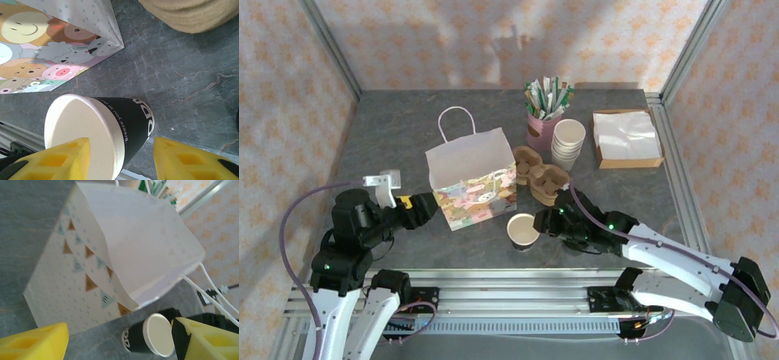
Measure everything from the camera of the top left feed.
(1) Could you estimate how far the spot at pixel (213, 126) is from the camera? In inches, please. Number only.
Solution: 6.2
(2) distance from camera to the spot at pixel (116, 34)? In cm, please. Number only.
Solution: 20.5
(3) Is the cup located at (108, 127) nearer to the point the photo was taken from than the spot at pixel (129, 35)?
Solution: Yes
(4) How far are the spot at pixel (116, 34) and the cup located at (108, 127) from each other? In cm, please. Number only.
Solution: 14.4
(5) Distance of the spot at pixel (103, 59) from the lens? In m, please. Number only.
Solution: 0.235
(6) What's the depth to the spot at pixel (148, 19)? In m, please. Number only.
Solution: 0.196
